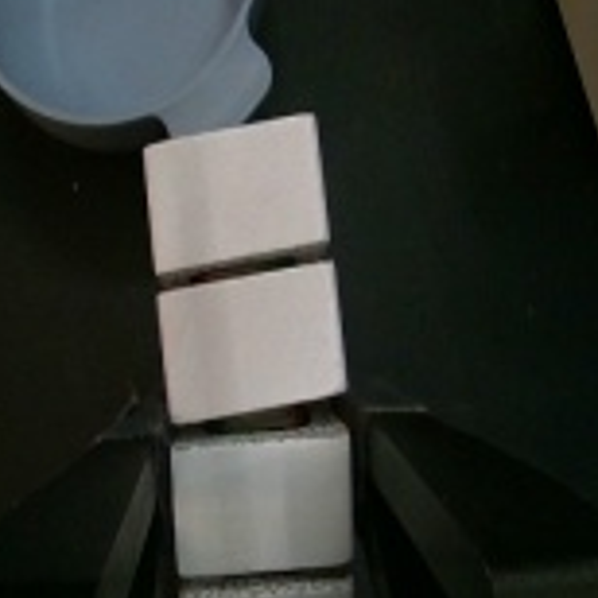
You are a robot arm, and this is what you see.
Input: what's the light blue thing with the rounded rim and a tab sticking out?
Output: Looks like a plastic bowl or container
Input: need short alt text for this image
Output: Pale blocks lined up at a robot gripper
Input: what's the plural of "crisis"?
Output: Crises
Input: Would you say the point at [246, 324] is behind point [359, 320], depth-wise, from the camera's view? Yes or no?
Output: no
Input: Quick one: depth of point [332, 130] (millimetres)?
Output: about 259 millimeters
Input: I'd like to know which is nearer the camera: point [56, 13] or point [596, 561].
Output: point [596, 561]
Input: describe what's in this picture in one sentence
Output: A close-up from a gripper camera shows a row of pale, block-like pieces between dark gripper fingers, with part of a light blue container on a dark surface.
